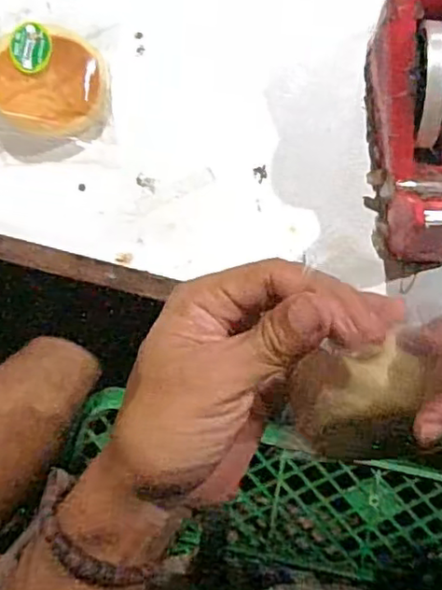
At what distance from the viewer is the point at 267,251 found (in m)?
0.49

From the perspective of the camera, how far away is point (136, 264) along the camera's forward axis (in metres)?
0.50

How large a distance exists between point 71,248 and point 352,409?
12.18 inches

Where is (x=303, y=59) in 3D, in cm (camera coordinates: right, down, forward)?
(7.0, -20.1, 49.3)

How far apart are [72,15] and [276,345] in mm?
396

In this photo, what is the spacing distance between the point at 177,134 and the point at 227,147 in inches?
1.70

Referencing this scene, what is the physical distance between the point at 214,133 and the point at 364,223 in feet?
0.48

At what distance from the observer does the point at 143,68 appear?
1.657 feet

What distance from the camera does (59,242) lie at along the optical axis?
51.0 cm

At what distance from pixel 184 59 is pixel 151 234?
154mm

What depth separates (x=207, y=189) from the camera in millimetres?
500

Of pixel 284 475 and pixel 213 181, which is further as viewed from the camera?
pixel 284 475

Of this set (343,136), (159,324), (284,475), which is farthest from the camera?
(284,475)

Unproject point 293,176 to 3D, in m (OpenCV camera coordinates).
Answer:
(0.060, -0.098, 0.491)

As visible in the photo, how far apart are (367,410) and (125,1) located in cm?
41.5

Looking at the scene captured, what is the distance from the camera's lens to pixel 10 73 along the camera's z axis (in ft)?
1.51

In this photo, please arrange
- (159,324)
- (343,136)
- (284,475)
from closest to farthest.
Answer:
(159,324) → (343,136) → (284,475)

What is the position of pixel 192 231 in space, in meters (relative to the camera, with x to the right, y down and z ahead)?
(-0.023, -0.053, 0.499)

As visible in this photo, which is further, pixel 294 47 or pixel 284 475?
pixel 284 475

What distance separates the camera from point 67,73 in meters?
0.47

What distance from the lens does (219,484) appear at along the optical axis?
0.933 feet

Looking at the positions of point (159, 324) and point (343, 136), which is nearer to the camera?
point (159, 324)

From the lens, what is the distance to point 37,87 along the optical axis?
46.9cm
